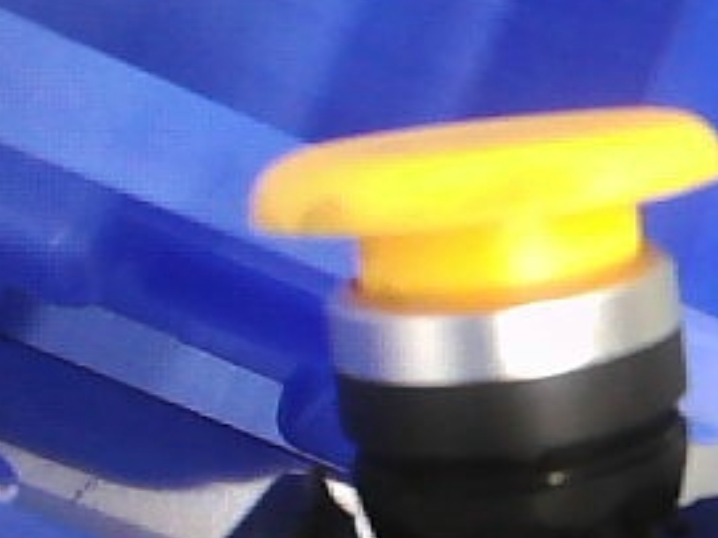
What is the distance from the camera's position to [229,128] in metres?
0.164

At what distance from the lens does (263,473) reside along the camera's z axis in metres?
0.304

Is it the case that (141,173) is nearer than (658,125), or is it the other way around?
(658,125)

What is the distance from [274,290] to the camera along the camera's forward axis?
22.0 cm

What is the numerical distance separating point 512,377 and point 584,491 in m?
0.011

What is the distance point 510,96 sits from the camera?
1.146 ft

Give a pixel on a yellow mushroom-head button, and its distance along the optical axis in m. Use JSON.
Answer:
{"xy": [494, 186], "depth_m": 0.092}

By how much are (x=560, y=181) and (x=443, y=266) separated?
0.038 ft

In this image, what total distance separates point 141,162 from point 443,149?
0.242ft

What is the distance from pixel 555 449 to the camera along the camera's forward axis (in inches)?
3.85

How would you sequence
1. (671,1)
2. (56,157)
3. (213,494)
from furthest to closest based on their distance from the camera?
(671,1) → (213,494) → (56,157)

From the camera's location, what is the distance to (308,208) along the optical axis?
96 millimetres

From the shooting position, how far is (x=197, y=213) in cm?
16.1

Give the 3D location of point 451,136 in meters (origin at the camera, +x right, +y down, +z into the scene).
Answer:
(0.007, -0.010, 0.099)

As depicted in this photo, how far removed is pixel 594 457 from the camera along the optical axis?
0.100 m

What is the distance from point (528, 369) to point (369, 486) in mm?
19

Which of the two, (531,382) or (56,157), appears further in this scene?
(56,157)

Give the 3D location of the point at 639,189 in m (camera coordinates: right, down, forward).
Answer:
(0.021, -0.006, 0.094)
